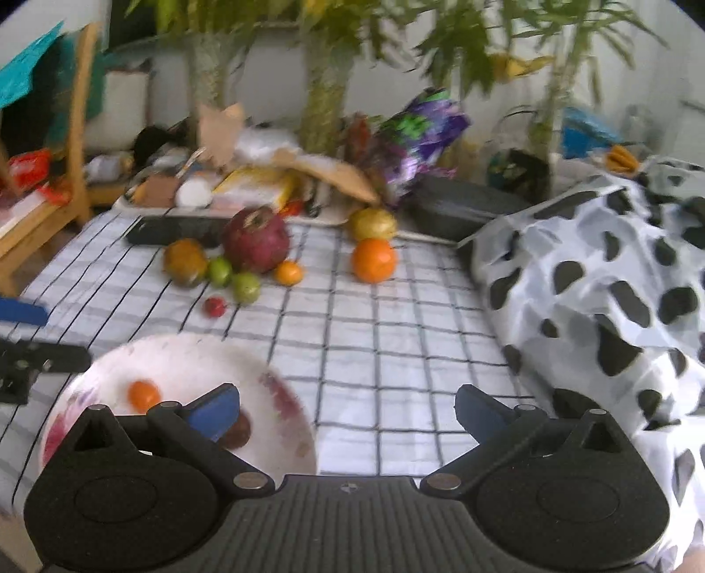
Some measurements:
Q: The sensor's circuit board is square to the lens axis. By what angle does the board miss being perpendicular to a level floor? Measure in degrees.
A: 37
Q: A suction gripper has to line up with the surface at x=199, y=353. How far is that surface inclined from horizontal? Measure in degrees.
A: 46
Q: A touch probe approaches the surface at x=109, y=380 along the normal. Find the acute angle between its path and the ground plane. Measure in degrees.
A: 43
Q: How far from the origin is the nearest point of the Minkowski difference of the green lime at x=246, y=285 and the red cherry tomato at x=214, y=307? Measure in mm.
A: 14
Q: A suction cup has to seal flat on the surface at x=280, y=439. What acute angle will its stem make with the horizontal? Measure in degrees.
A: 57
